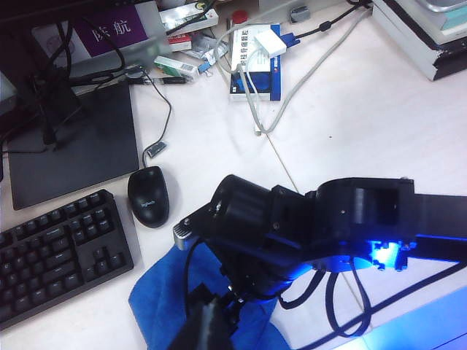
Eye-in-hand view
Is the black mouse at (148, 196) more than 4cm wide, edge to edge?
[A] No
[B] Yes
[B]
